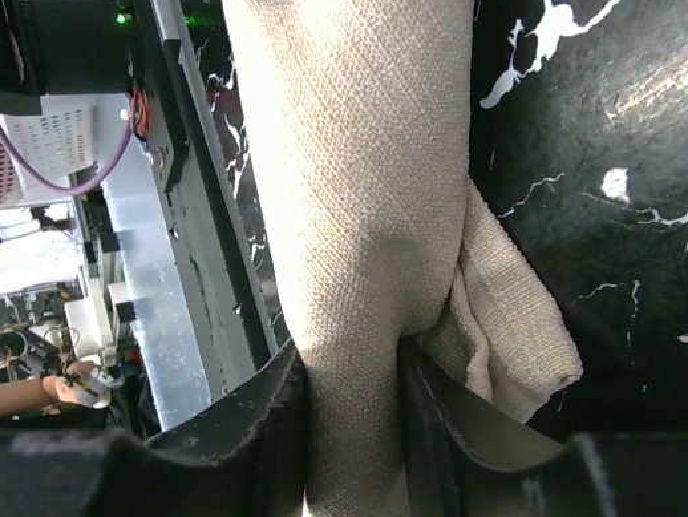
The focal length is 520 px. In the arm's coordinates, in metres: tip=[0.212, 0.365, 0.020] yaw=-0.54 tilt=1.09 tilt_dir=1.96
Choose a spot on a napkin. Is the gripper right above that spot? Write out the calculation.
Napkin: at (347, 152)
Where the gripper would land: (401, 332)
Gap right in the picture ≈ 0.027 m, ignoring height (the point only appears left of the landing spot because of the viewpoint)
Gap up in the picture ≈ 0.056 m
Picture right, in the arm's axes = (cos(yaw), sin(yaw)) = (cos(-0.54), sin(-0.54)) = (0.858, -0.514)
Picture up, in the arm's axes = (-sin(yaw), cos(yaw)) = (0.514, 0.858)
Move = gap right × picture right + gap up × picture up = 0.027 × (0.858, -0.514) + 0.056 × (0.514, 0.858) = (0.052, 0.034) m
Goal = tip + move = (0.212, 0.365) + (0.052, 0.034) = (0.264, 0.399) m
Length of the move = √(0.052² + 0.034²) = 0.062 m
Lined up (within 0.02 m)? 0.062 ≥ 0.02, so no
